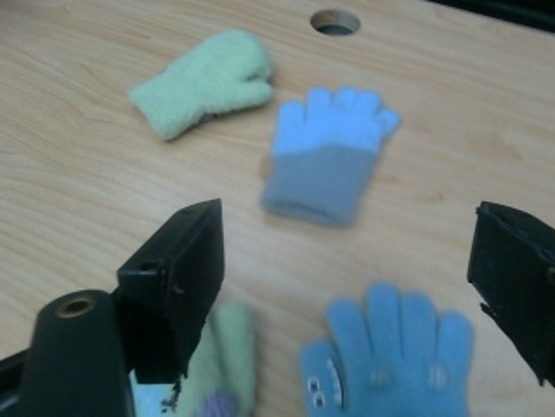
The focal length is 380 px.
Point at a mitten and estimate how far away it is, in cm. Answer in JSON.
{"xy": [212, 82], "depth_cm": 27.6}
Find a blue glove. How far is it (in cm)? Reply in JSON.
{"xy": [391, 372], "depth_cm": 17.9}
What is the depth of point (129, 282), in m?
0.067
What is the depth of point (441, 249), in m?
0.230
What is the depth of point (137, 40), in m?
0.334
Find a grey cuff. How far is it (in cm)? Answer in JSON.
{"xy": [316, 183], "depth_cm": 23.0}
